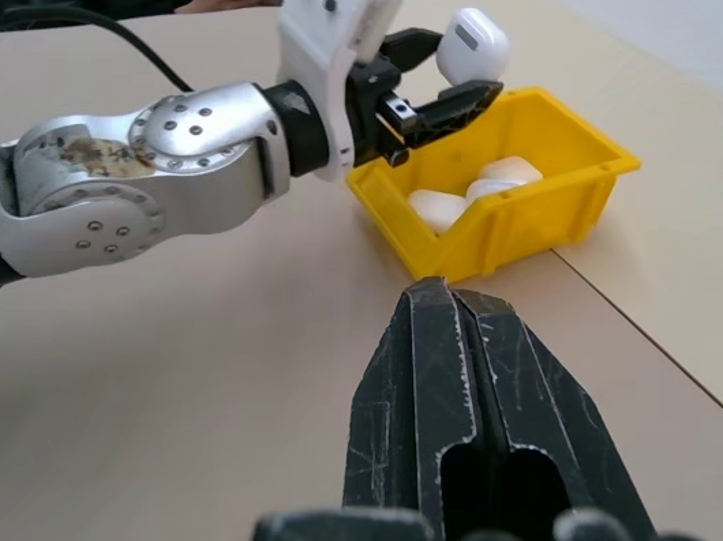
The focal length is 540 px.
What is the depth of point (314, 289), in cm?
34.9
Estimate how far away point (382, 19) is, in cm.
24.8
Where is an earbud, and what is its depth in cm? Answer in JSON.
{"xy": [474, 51], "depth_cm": 30.9}
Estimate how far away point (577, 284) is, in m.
0.381
